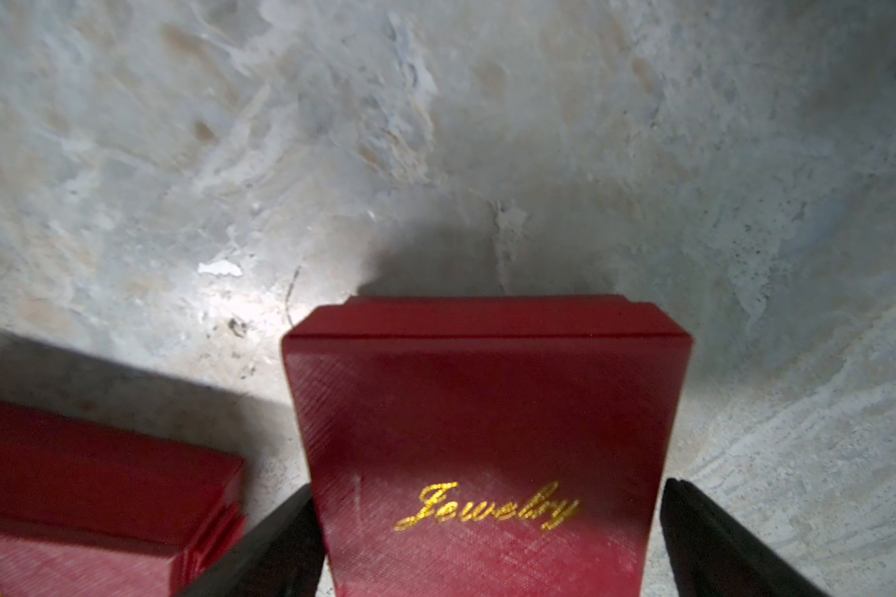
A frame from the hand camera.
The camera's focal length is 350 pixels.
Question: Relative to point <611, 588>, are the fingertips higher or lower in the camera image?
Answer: Higher

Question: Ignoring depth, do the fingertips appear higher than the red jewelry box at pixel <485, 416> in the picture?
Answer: No

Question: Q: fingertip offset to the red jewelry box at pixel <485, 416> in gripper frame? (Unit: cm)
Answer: Left 0.1 centimeters; up 3.5 centimeters; back 0.6 centimeters

